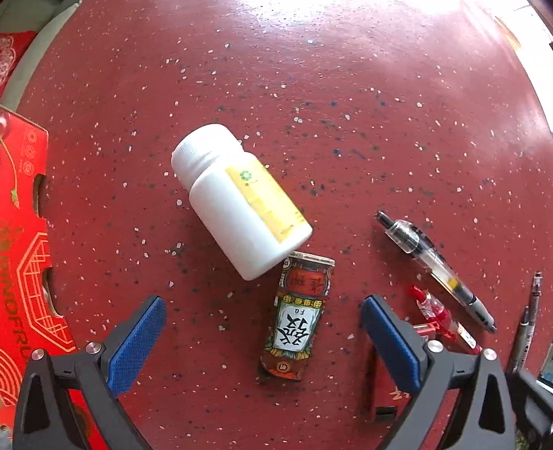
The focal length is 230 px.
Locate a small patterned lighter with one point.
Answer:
[298,325]

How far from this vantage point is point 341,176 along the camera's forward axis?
11.6 centimetres

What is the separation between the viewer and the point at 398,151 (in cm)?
11.6

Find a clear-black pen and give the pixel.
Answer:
(436, 268)

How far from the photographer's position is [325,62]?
12.0 cm

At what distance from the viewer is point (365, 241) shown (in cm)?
11.4

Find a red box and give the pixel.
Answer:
[391, 386]

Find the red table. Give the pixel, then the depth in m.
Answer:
[307,67], 0.120 m

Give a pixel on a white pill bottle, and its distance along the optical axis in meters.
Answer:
(239, 200), 0.083 meters

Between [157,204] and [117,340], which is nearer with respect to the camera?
[117,340]

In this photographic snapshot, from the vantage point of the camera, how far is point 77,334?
0.11 meters

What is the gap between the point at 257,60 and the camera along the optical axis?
0.12 metres

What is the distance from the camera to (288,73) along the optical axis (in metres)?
0.12

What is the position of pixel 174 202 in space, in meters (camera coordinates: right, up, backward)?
(-0.054, 0.013, -0.116)

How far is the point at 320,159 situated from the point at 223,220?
0.06m

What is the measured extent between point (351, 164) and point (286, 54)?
0.275ft

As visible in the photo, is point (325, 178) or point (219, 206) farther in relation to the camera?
point (325, 178)

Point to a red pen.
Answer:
[440,321]

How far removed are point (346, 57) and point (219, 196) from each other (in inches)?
4.99

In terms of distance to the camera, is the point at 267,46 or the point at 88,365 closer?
the point at 88,365

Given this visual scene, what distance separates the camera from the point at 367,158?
4.59 inches

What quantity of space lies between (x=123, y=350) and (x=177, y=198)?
8.1cm

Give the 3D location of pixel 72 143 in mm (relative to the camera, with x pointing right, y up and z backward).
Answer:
(-156, 65, -120)
